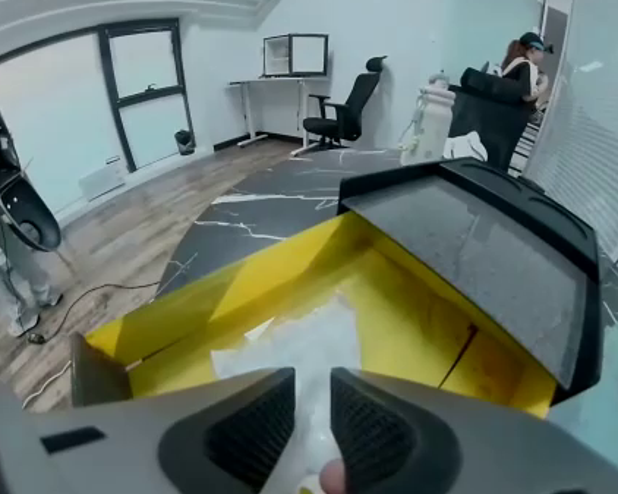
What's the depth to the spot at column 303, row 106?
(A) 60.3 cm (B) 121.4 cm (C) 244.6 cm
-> (C)
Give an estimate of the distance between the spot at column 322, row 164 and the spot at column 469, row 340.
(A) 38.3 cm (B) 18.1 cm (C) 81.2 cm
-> (A)
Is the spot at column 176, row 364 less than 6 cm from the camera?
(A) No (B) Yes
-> (A)
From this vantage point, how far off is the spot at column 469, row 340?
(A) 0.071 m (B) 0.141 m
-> (B)
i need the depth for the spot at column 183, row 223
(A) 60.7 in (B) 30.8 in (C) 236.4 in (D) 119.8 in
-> (A)
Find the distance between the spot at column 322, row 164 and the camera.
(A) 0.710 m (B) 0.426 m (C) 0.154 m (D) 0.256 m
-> (B)
